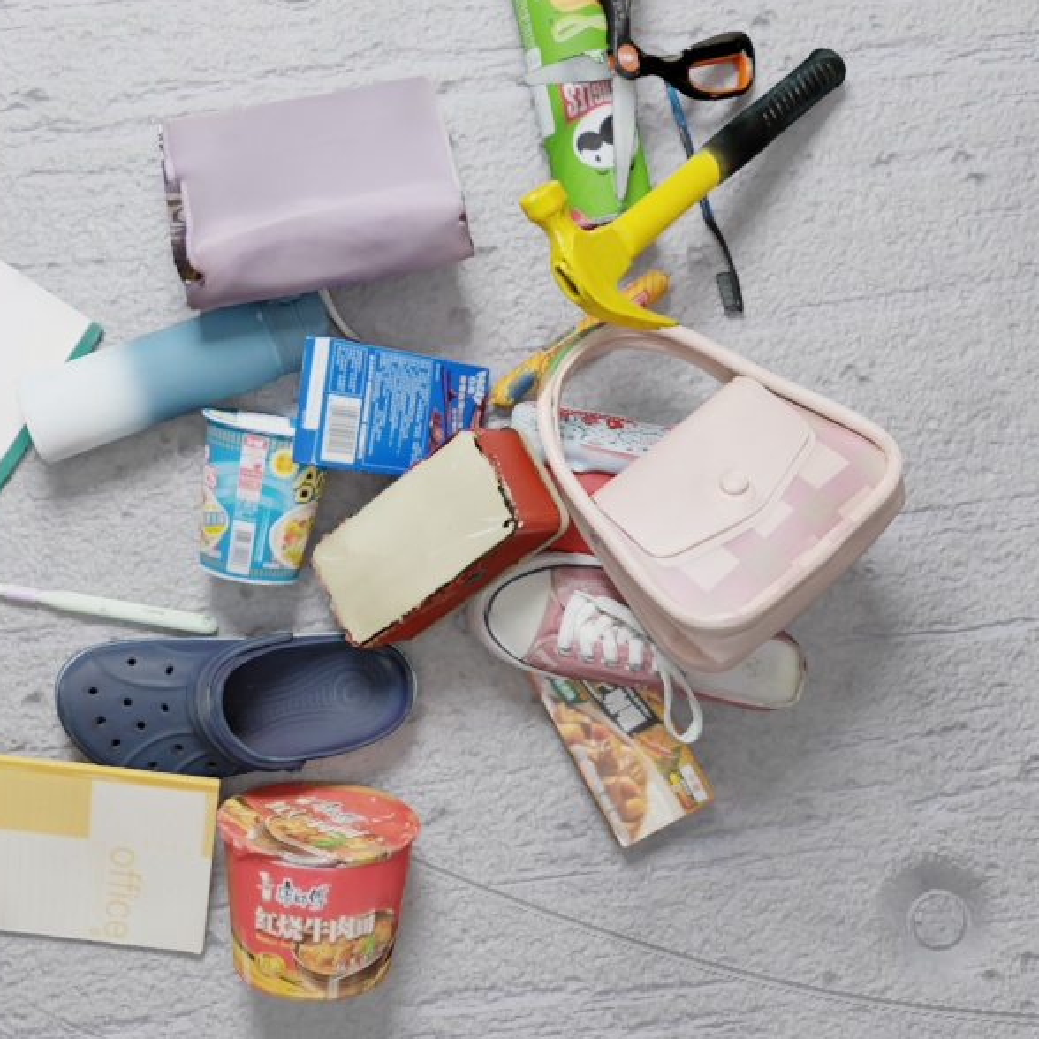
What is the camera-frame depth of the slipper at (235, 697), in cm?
111.8
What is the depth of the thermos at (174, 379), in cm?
113.1
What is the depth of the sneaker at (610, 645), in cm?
110.1
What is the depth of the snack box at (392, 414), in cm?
111.1
